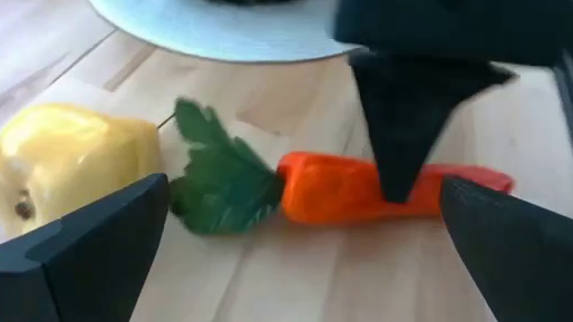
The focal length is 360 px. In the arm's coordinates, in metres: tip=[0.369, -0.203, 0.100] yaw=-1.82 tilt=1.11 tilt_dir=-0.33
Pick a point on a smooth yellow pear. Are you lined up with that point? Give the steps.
Smooth yellow pear: pixel (68, 153)
Where the gripper would land if it went straight down: (255, 310)
Error right in the image: about -0.093 m
Error up in the image: about 0.036 m
Image right, in the arm's axes = (cos(yaw), sin(yaw)) = (cos(-1.82), sin(-1.82)) = (-0.247, -0.969)
Image up, in the arm's axes = (-sin(yaw), cos(yaw)) = (0.969, -0.247)
Move = error right * image right + error up * image up = -0.093 * (-0.247, -0.969) + 0.036 * (0.969, -0.247) = (0.058, 0.081) m
Target = tip + move = (0.369, -0.203) + (0.058, 0.081) = (0.427, -0.122) m
Length of the move = sqrt(0.058^2 + 0.081^2) = 0.100 m
Lined up (within 0.02 m)? 0.100 >= 0.02, so no
